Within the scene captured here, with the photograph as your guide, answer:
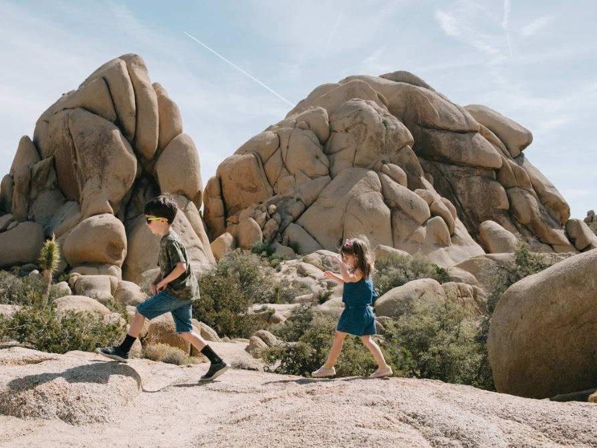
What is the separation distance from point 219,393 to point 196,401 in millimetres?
369

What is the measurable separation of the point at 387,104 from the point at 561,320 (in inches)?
1439

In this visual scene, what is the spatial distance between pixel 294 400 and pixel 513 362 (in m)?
4.28

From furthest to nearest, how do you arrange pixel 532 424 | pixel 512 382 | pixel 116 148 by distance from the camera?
pixel 116 148
pixel 512 382
pixel 532 424

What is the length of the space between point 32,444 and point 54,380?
1073 mm

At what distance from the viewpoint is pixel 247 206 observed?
37093mm

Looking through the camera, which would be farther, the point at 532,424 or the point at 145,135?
the point at 145,135

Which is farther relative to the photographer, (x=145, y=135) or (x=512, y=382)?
(x=145, y=135)

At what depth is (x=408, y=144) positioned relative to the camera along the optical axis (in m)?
39.5

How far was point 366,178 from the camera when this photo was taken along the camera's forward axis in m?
35.9

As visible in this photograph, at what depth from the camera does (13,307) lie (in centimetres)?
1322

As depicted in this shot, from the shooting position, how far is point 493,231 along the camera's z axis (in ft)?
123

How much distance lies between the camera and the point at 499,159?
137 ft

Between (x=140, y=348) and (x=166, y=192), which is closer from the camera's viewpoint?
(x=140, y=348)

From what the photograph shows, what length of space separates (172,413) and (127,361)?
5.14 feet

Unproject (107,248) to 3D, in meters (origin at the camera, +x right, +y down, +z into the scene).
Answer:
(-8.21, 1.05, 26.40)

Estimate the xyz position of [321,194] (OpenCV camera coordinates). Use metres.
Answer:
(1.28, -1.67, 36.11)

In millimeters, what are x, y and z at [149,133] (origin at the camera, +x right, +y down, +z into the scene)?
(-7314, -4449, 30305)

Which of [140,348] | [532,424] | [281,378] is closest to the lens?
[532,424]

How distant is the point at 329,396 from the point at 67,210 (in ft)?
86.3

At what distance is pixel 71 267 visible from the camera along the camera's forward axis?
26.3m

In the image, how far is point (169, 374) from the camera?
288 inches

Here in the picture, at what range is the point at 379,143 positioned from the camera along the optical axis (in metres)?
38.1
